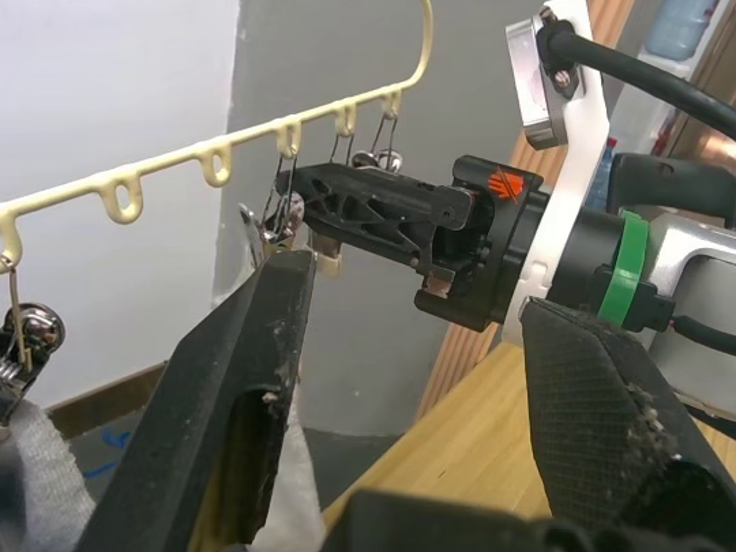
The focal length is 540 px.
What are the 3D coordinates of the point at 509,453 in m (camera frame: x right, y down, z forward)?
(0.113, 0.142, 0.427)

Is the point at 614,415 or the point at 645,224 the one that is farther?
the point at 645,224

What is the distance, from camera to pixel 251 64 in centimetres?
86.6

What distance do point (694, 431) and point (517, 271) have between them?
0.114 m

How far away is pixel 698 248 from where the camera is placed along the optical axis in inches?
6.59

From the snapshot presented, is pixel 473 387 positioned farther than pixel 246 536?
Yes

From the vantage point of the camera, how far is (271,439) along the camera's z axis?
0.216 ft

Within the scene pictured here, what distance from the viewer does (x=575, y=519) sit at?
0.228 ft

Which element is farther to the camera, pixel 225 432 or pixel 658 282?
pixel 658 282

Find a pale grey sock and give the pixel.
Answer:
[3,445]

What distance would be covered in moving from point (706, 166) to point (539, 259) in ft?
2.962

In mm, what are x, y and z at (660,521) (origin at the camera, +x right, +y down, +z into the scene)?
(34, 29, 61)

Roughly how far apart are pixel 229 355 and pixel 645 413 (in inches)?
2.03

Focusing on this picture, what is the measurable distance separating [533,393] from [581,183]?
0.101 metres

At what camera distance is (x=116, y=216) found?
0.128 meters

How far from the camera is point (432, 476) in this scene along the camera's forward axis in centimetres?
40.8

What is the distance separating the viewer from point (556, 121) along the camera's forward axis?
6.53 inches

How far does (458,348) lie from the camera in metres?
0.595
